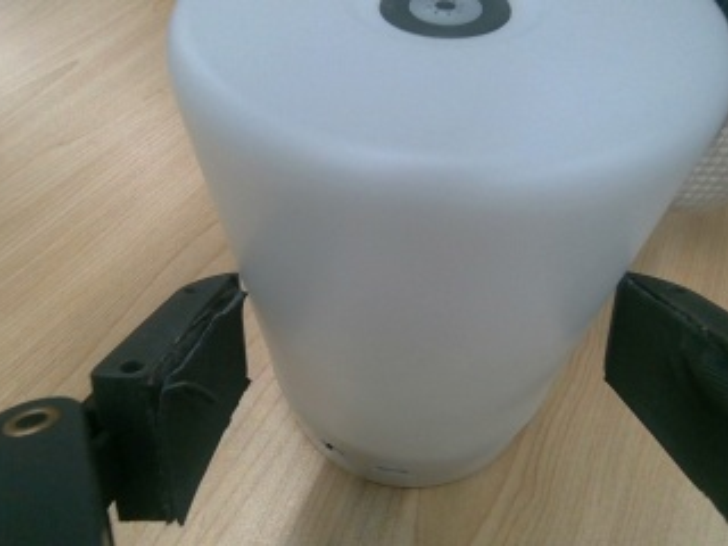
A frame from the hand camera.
Estimate how far from the lens the cylinder at (447, 205) is. [cm] Return JSON. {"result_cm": 4.5}
Guess how far the spot at (87, 44) is from the lens. [cm] Return JSON. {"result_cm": 28.8}
Which has the larger distance to the camera, the spot at (64, 269) or the spot at (221, 290)? Return JSON. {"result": "spot at (64, 269)"}
From where this photo was taken, how far away is the spot at (212, 426) in cm? Return JSON. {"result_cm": 8.2}
quick q: the spot at (367, 513) under 7 cm from the cam? Return JSON. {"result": false}
How far away does the spot at (178, 378) sit from the point where this was shot in cm? Return JSON. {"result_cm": 7.0}
